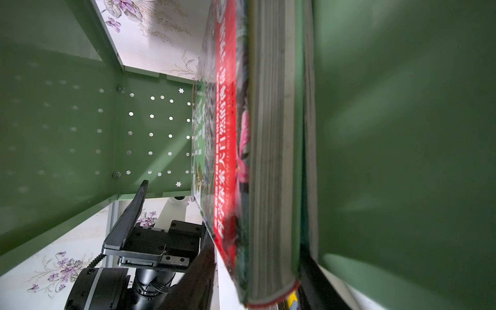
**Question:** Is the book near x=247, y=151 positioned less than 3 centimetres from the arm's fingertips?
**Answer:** no

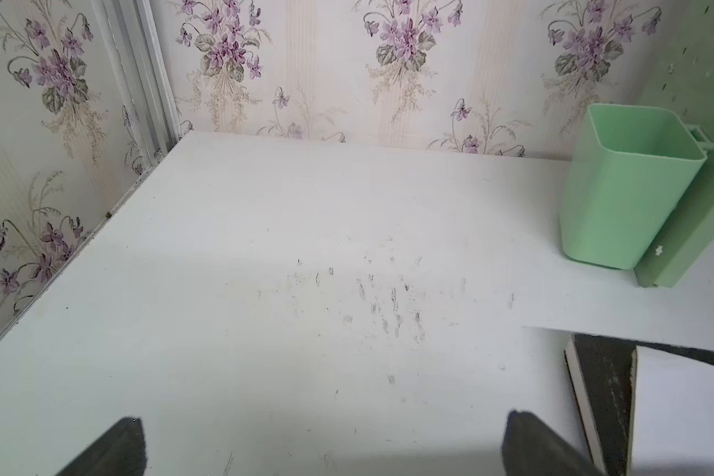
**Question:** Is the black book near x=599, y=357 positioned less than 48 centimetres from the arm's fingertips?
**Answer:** yes

